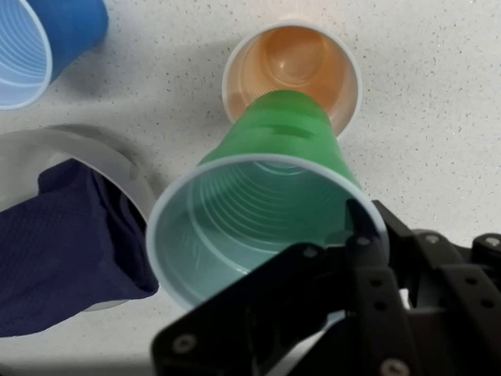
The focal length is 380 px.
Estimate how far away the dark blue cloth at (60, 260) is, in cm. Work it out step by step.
Real span ~ 13.0 cm
Opposite edges: (38, 192), (77, 313)
Apparent span = sqrt((77 - 38)**2 + (313 - 192)**2) = 127 px
Distance = focal length * real span / apparent span = 380 * 13.0 / 127 = 38.9 cm
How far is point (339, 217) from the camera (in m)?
0.21
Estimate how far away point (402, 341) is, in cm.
7.5
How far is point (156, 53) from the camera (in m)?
0.36
